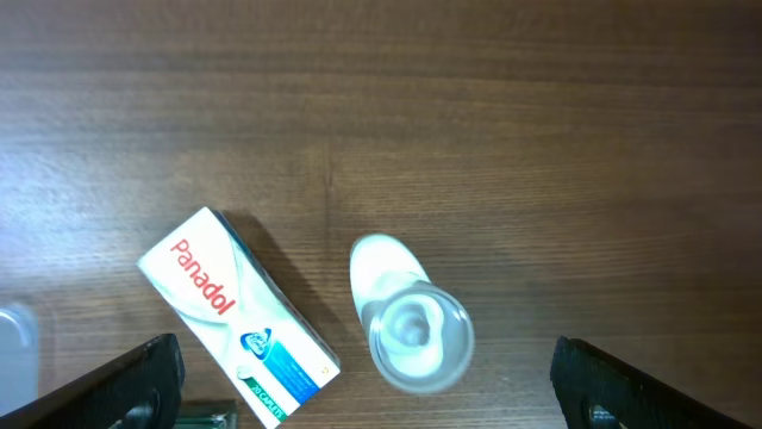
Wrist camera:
**Which side of the frame should the arm head for if it wants to avoid the pill box @ 232,316: right or left?**
right

**Would the pill box @ 232,316 appear on the right or left if this photo were shown mirrored?**
right

